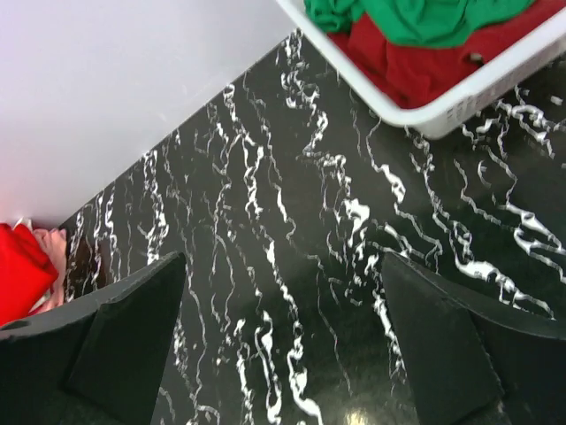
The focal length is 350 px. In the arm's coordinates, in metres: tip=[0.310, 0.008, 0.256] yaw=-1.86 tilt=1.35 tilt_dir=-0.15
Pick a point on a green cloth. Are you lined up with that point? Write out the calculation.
Green cloth: at (409, 22)
Spot straight below the gripper: (421, 325)
Gap right in the image ≈ 0.062 m (as if seen from straight overhead; perspective puts the point's pixel left of the landing spot)
Gap up in the image ≈ 0.270 m
Image right, in the arm's axes = (cos(yaw), sin(yaw)) = (cos(-1.86), sin(-1.86)) = (-0.285, -0.958)
Image up, in the arm's axes = (-sin(yaw), cos(yaw)) = (0.958, -0.285)
Move = gap right * image right + gap up * image up = 0.062 * (-0.285, -0.958) + 0.270 * (0.958, -0.285) = (0.241, -0.136) m
Goal = tip + move = (0.310, 0.008) + (0.241, -0.136) = (0.551, -0.128) m
Distance to move = sqrt(0.241^2 + (-0.136)^2) = 0.277 m
Lined up (within 0.02 m)? 0.277 >= 0.02, so no
